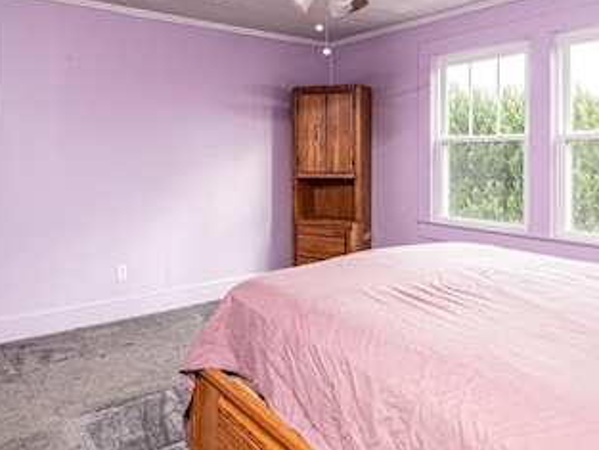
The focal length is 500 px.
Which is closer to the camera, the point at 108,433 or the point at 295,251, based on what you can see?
the point at 108,433

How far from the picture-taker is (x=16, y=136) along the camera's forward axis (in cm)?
359

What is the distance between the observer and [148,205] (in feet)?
14.1

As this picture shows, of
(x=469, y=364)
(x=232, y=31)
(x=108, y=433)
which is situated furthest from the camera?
(x=232, y=31)

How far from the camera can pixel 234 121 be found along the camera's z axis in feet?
15.4

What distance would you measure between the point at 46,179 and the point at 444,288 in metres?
3.09

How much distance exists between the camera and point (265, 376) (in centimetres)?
183

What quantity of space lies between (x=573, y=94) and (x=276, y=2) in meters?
2.33

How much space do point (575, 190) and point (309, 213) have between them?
8.11ft

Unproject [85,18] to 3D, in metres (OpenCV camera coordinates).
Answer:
(-1.70, -1.65, 3.75)

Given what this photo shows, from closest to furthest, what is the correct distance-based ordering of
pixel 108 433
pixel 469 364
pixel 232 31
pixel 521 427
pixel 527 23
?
pixel 521 427, pixel 469 364, pixel 108 433, pixel 527 23, pixel 232 31

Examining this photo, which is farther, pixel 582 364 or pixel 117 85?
pixel 117 85

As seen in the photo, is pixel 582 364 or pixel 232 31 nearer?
pixel 582 364

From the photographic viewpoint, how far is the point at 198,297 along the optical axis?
467 centimetres

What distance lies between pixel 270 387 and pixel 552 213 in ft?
9.08

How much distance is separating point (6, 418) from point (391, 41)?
13.5ft

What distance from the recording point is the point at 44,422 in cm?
269

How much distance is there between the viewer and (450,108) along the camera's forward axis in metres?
4.32

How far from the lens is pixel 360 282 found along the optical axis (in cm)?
210

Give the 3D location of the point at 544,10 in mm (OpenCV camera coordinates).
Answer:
(1801, -1583, 3492)

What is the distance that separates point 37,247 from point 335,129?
2685 mm

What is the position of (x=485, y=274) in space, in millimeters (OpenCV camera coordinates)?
(815, 201, 2252)

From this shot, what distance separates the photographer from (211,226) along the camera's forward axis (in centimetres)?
470
